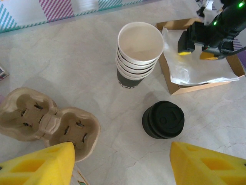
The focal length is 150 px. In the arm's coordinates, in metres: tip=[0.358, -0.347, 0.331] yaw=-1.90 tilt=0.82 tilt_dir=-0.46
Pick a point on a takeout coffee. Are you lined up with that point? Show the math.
Takeout coffee: pixel (163, 119)
Going straight down, the gripper lands at: (104, 150)
Offset right in the image ~ 0.128 m
Offset up in the image ~ 0.064 m
Image right, in the arm's axes = (cos(yaw), sin(yaw)) = (cos(-1.90), sin(-1.90)) = (-0.323, -0.946)
Image up, in the arm's axes = (-sin(yaw), cos(yaw)) = (0.946, -0.323)
Move = offset right * image right + offset up * image up = 0.128 * (-0.323, -0.946) + 0.064 * (0.946, -0.323) = (0.019, -0.142) m
New position = tip + move = (0.358, -0.347) + (0.019, -0.142) = (0.377, -0.489) m
Distance to move = sqrt(0.019**2 + (-0.142)**2) = 0.143 m
Lined up (within 0.02 m)? 0.143 >= 0.02, so no
